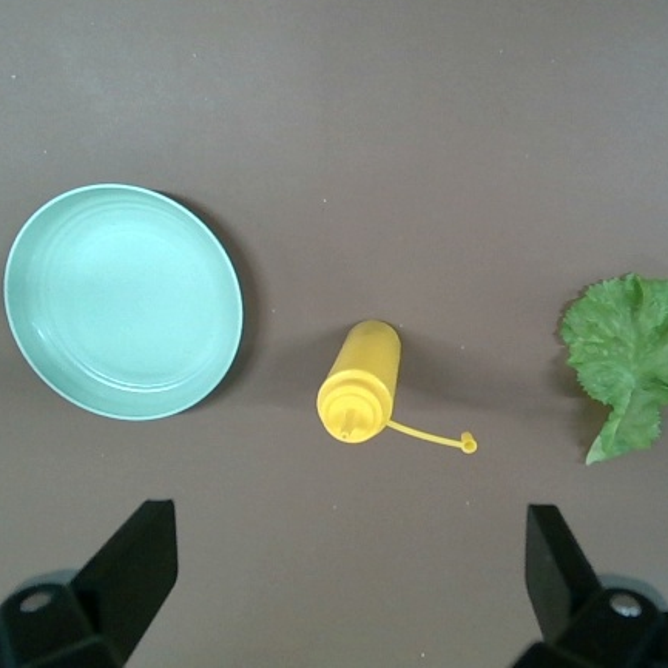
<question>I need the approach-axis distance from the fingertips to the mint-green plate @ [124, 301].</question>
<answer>347 mm</answer>
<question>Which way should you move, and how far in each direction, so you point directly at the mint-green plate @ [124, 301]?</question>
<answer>left: 216 mm; up: 19 mm</answer>
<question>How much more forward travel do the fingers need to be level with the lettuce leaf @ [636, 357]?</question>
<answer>322 mm</answer>
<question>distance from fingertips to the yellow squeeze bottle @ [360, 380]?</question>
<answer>207 mm</answer>
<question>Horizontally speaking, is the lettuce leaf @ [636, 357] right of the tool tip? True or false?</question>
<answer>true</answer>
